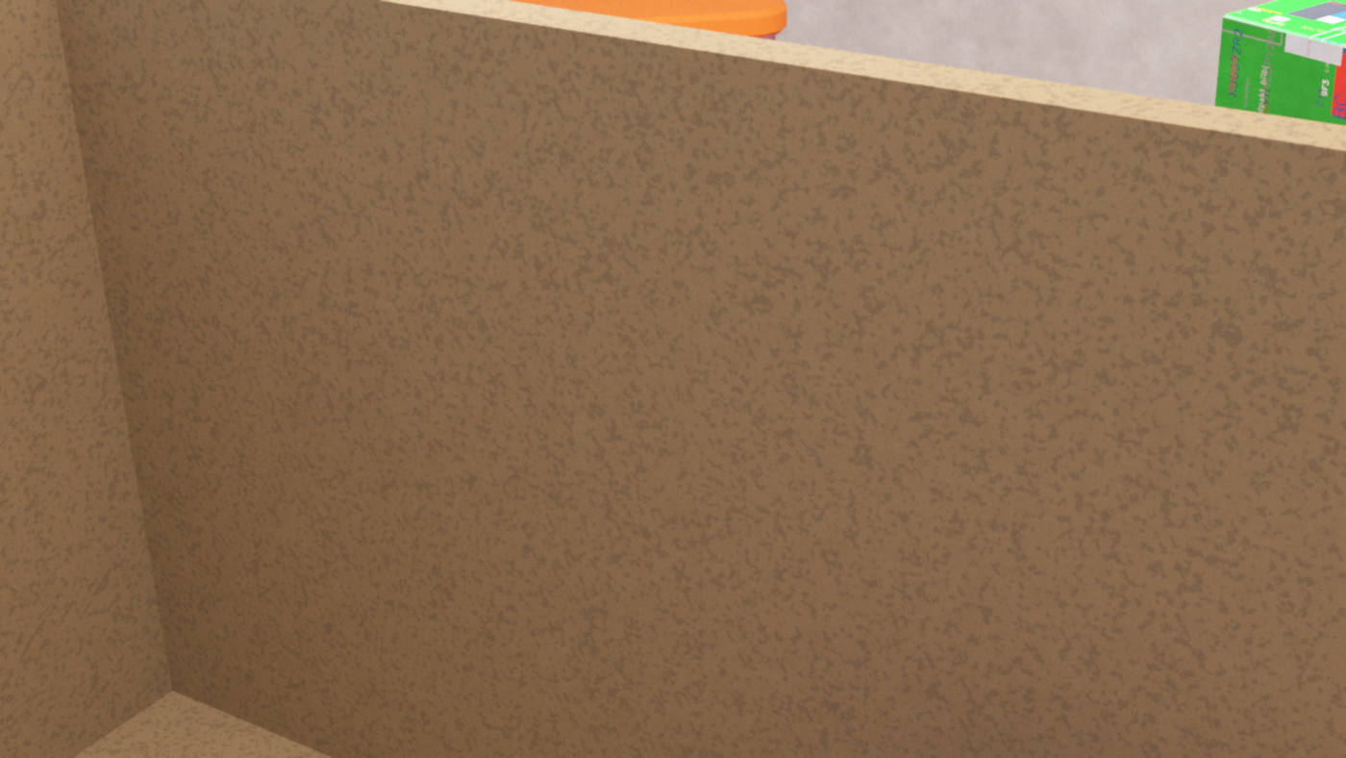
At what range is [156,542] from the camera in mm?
550

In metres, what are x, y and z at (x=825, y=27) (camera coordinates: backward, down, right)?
(-3.327, -0.592, 0.257)

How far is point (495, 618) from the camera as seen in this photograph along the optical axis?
483 millimetres

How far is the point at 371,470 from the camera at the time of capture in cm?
48.8

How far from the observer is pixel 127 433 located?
538 mm

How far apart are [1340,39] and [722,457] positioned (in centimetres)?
35.5

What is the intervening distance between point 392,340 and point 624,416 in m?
0.07

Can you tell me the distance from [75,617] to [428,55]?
0.21 metres

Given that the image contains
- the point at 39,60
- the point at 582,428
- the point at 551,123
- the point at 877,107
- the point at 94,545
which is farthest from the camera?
the point at 94,545

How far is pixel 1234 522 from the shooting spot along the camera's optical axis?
1.179 ft

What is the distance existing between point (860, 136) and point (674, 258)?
0.06 metres

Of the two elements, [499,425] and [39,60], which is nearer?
[499,425]

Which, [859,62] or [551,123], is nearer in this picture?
[859,62]

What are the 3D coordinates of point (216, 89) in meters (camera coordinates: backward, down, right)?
(-0.466, -0.068, -0.108)

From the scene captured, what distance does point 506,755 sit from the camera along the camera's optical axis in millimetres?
501

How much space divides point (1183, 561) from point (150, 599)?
310mm

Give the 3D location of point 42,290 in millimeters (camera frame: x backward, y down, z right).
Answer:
(-502, -22, -160)

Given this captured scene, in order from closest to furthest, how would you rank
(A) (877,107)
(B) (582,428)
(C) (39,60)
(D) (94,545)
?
(A) (877,107)
(B) (582,428)
(C) (39,60)
(D) (94,545)

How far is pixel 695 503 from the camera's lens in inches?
16.98

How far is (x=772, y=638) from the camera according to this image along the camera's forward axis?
17.09 inches

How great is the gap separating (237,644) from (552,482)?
0.463ft

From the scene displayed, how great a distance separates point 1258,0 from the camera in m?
2.83

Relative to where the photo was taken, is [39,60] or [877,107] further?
[39,60]
